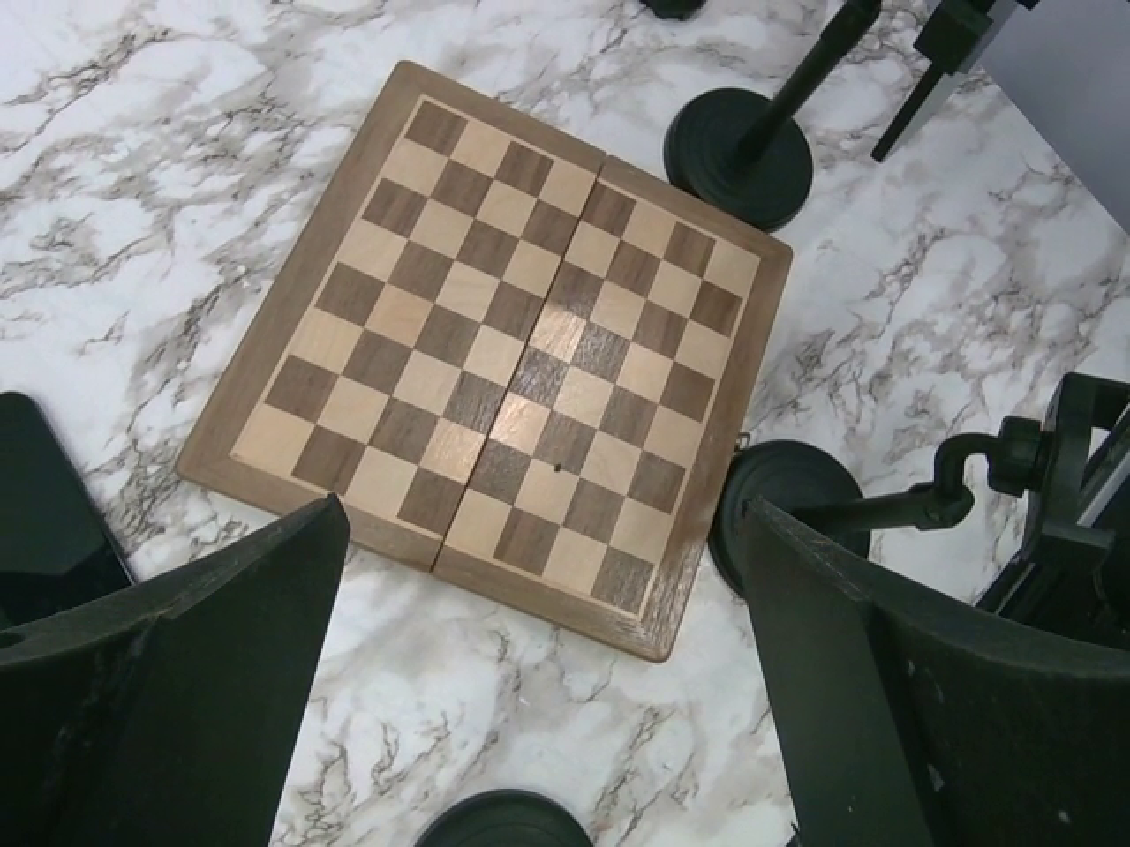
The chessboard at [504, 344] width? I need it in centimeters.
That'd be about 28.4 cm.

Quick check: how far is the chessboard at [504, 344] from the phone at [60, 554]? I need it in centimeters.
roughly 25.6 cm

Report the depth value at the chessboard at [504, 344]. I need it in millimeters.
Approximately 408 mm.

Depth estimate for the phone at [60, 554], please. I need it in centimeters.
Approximately 35.0 cm.

